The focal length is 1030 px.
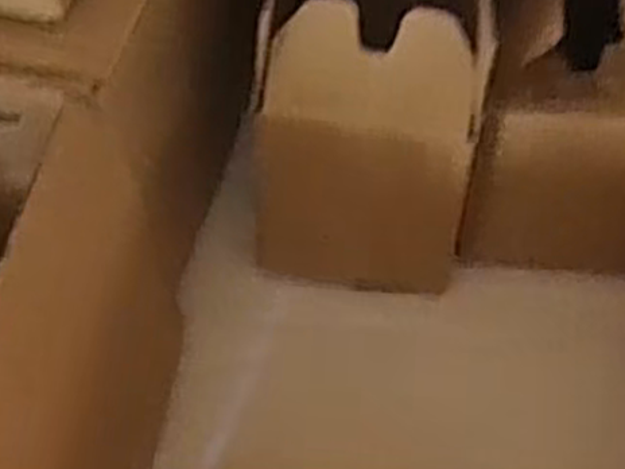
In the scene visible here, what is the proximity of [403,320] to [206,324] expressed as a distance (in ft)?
0.329

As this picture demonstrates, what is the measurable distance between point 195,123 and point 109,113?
0.122 metres

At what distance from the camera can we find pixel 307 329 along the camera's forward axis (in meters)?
0.515

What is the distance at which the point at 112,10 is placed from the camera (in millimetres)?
421

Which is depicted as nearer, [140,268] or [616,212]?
[140,268]

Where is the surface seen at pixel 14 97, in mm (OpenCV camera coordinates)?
(-115, -52, 408)

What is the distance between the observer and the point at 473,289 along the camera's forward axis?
0.535 metres

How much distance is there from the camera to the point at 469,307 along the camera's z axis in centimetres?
53.2

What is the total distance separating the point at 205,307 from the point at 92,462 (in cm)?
14.0

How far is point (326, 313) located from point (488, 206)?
3.81 inches

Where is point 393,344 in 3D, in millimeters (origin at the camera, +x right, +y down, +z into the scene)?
(42, 56, 522)

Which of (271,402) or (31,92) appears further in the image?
(271,402)

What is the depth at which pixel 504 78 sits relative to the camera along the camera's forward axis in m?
0.452

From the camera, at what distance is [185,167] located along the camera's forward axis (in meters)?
0.514

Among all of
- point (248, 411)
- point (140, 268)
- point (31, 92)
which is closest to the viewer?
point (31, 92)

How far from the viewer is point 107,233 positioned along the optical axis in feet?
1.338

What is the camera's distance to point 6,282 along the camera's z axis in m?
0.344

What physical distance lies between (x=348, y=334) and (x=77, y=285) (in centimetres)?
17.2

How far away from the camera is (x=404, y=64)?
1.438ft

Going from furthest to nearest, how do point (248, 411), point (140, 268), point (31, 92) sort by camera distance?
1. point (248, 411)
2. point (140, 268)
3. point (31, 92)

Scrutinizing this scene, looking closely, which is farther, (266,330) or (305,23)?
(266,330)

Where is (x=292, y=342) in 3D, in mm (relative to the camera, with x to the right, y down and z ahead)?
(-10, 54, 511)

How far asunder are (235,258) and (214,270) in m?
0.013
